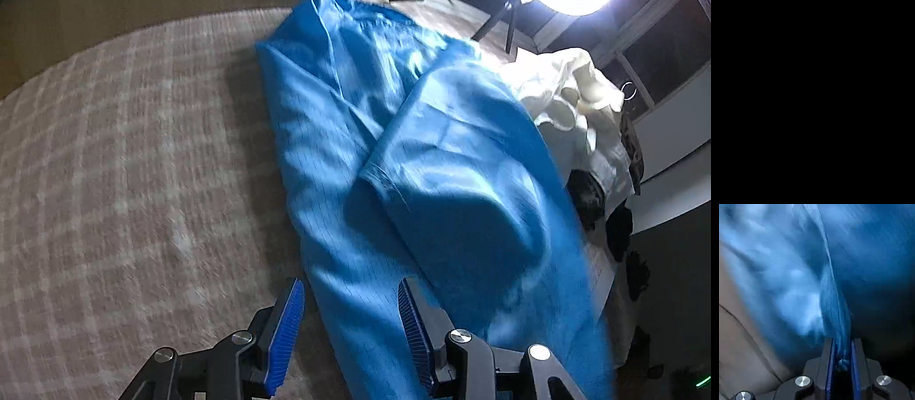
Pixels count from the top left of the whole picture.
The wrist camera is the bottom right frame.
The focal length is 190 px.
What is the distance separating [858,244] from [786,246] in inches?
2.61

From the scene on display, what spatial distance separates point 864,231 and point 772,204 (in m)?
0.09

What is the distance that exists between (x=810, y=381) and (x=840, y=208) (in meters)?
0.14

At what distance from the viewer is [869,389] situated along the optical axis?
0.07 meters

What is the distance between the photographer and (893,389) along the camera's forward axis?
0.220 ft

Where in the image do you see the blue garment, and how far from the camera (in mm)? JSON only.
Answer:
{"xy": [809, 234], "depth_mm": 158}

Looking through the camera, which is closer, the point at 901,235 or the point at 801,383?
the point at 801,383

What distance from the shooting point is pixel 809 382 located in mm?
77

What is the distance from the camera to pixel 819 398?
0.07m

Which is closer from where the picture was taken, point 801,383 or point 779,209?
point 801,383

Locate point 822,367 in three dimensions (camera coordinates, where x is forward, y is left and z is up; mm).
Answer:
(90, -2, -31)

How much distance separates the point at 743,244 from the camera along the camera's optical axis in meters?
0.20

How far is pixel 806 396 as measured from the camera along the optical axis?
7.4cm

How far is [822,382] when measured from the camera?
0.08 meters

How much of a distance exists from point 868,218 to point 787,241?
0.245 ft

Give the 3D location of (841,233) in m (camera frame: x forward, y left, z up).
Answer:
(0.153, -0.020, 0.057)

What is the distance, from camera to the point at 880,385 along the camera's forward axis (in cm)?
7.1
